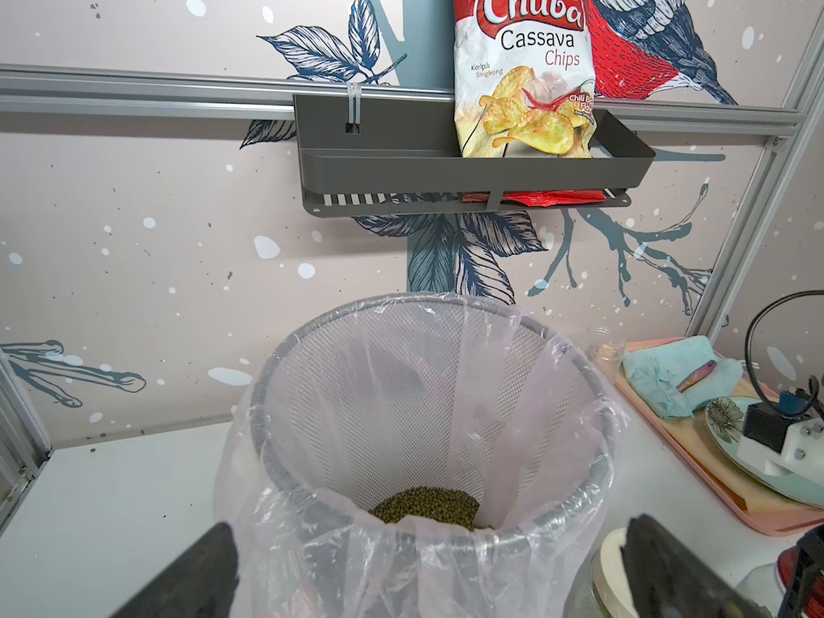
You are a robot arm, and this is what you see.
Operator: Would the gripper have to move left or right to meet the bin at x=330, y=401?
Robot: left
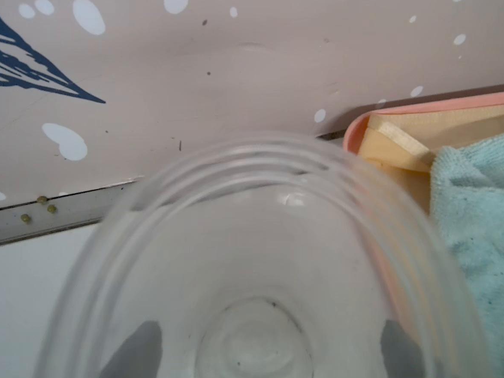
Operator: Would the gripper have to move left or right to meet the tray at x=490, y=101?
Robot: right
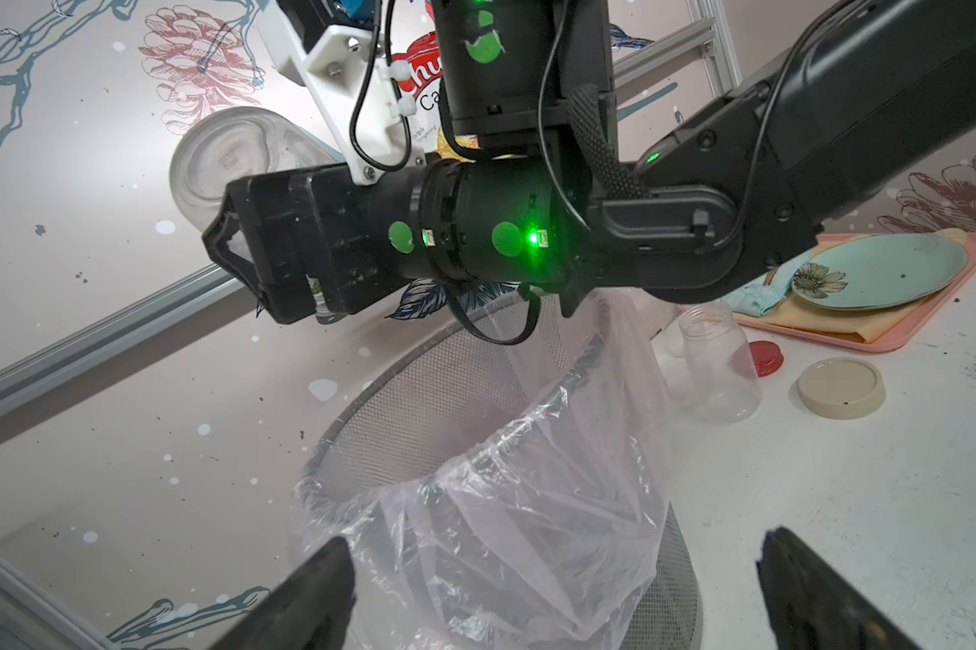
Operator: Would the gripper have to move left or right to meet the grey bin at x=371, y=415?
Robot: left
